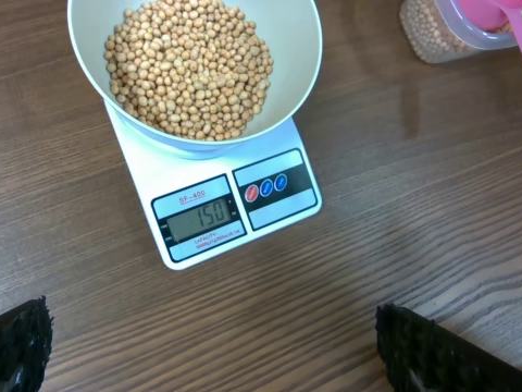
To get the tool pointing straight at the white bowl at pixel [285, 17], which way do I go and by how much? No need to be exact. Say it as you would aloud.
right five centimetres; up eight centimetres

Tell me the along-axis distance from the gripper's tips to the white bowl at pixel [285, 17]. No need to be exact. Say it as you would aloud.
twenty-four centimetres

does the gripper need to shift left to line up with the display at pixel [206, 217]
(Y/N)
Y

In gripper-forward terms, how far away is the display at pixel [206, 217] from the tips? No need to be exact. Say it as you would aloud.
nineteen centimetres

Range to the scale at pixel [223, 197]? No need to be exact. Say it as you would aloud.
thirty centimetres

